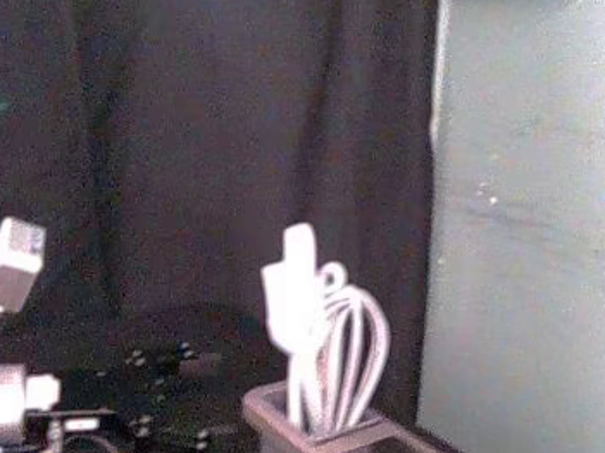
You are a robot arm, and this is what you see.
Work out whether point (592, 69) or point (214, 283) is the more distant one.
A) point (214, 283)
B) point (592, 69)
A)

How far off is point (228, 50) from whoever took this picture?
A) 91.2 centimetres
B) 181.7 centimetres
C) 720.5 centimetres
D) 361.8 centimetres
A)

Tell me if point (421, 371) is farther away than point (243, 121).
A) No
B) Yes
B)

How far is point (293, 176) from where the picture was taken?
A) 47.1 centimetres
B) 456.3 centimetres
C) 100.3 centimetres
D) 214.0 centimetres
C)

